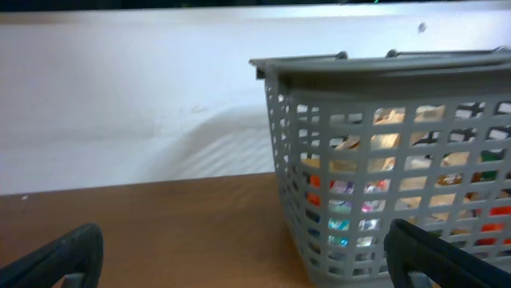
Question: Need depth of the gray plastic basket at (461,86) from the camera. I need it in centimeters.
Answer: 20.1 cm

